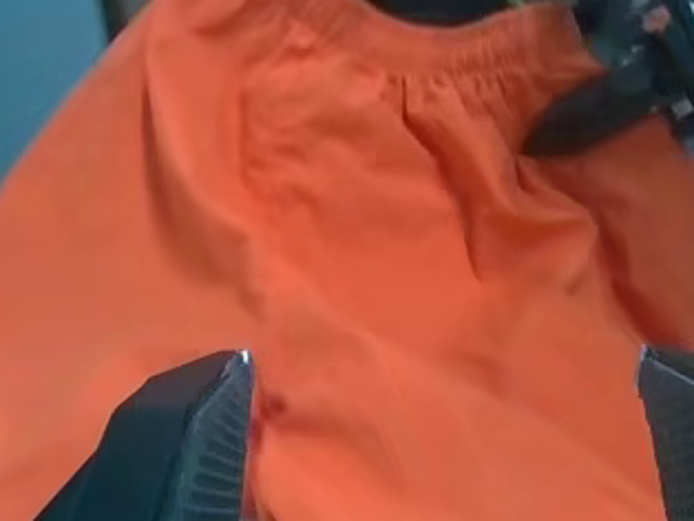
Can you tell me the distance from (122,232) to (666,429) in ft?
1.11

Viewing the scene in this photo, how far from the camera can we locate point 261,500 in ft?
1.00

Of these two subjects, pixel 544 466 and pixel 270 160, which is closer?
pixel 544 466

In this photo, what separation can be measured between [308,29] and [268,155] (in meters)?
0.07

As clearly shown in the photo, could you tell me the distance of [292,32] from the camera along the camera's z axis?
0.44 metres

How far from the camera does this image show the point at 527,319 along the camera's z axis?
1.252ft

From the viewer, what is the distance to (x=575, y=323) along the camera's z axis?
1.252 ft

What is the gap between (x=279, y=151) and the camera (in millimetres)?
424

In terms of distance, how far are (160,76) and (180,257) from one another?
3.42 inches

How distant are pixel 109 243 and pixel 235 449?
12.85 inches

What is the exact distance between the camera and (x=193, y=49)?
428 millimetres

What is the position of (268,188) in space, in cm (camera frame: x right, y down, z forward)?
(-3.7, -3.4, 42.0)

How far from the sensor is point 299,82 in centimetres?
42.9

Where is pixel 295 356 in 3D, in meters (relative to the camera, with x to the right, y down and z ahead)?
(-0.020, 0.039, 0.356)

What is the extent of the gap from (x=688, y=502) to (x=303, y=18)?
1.242ft

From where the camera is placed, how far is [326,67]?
43.1 cm

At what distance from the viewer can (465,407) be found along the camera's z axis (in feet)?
1.11

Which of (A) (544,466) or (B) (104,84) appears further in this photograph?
(B) (104,84)

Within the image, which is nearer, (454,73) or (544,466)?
(544,466)

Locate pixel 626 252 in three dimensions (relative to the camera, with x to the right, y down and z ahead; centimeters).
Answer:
(12.9, -0.3, 40.0)
